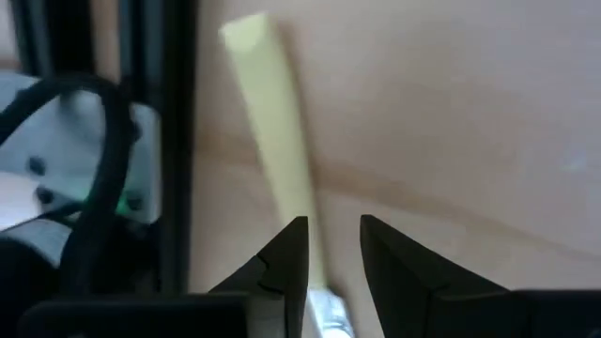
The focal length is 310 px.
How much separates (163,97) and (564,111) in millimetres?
138

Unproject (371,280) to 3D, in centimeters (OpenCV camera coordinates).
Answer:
(2.1, 3.3, 9.3)

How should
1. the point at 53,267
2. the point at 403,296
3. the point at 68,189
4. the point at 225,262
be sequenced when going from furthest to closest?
the point at 225,262 → the point at 68,189 → the point at 53,267 → the point at 403,296

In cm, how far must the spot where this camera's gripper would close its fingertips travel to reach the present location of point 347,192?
2.0

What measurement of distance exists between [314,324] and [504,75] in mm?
132

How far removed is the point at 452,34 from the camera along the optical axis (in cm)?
9.7

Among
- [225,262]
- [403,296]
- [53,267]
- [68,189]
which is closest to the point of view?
[403,296]

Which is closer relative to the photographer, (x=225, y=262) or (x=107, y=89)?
(x=107, y=89)

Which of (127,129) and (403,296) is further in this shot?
(127,129)

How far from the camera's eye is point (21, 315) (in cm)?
8.9

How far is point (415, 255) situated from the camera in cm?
7.3

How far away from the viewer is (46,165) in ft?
0.41

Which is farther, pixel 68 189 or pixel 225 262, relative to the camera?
pixel 225 262

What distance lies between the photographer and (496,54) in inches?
3.75

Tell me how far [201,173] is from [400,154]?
0.294ft

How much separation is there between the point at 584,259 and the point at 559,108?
55mm

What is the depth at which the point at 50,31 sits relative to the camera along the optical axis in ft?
0.39

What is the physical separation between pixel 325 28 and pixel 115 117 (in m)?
0.08

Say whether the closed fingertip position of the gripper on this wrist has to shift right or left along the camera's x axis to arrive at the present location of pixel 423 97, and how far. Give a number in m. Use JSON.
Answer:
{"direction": "right", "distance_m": 0.032}

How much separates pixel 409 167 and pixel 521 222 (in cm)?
4.3

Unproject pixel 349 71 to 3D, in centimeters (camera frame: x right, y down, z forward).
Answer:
(1.7, -3.6, 11.0)

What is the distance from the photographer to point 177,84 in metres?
0.12

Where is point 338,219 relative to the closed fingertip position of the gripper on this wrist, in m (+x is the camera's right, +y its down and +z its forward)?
(0.005, 0.001, 0.020)

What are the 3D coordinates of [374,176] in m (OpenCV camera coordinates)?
(0.028, 0.002, 0.119)

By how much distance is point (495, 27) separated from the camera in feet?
0.31

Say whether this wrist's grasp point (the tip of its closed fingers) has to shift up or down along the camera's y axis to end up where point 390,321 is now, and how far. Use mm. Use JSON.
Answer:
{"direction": "down", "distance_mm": 20}

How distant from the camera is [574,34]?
0.09 meters
